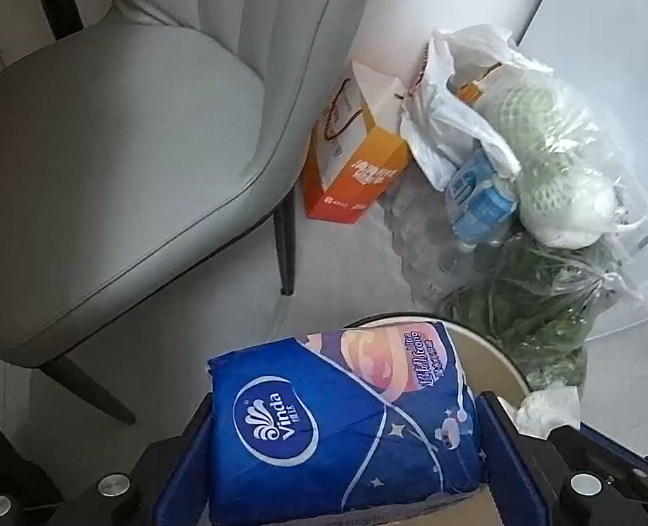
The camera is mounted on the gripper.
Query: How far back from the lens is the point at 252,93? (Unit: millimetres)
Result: roughly 462 millimetres
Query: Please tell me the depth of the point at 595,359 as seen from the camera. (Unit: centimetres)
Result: roughly 85.5 centimetres
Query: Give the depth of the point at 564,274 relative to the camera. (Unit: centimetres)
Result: roughly 54.1 centimetres
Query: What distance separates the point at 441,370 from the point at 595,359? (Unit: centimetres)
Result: roughly 97.6 centimetres
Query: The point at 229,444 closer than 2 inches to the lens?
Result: no
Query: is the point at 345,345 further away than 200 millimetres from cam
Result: no
